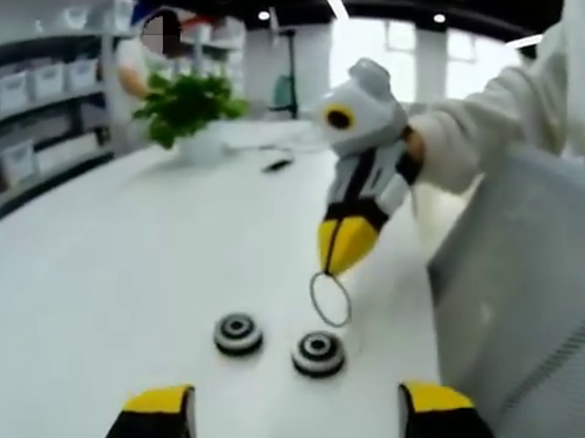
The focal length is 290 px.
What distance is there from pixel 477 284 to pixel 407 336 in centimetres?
10.6

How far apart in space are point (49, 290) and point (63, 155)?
91.35 inches

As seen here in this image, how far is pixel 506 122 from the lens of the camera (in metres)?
0.259

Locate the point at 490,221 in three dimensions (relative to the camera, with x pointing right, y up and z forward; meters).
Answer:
(0.226, 0.003, 0.275)

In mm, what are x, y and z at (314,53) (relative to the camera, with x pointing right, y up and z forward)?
(388, 3025, 4625)

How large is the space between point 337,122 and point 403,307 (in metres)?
0.194

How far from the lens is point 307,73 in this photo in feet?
15.663

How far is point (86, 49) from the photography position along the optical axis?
1.817m

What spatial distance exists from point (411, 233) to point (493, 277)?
179 mm

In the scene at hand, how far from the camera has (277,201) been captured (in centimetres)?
53.9

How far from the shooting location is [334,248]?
8.71 inches

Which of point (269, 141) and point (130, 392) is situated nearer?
point (130, 392)

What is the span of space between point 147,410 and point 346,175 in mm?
244

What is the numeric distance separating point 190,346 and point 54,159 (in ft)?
8.201

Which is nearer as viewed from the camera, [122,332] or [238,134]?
[122,332]

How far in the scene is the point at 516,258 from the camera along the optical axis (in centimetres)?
21.9

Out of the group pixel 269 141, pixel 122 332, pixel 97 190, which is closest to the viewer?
pixel 122 332

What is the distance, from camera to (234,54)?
13.225ft

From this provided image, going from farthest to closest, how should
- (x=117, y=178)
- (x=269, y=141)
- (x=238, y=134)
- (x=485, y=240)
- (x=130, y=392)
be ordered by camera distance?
(x=238, y=134) > (x=269, y=141) > (x=117, y=178) > (x=485, y=240) > (x=130, y=392)

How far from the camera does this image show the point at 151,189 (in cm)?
67.2

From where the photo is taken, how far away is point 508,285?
216 millimetres

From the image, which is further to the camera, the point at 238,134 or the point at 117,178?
the point at 238,134

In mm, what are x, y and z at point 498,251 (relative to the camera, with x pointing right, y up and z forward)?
(219, -28, 248)
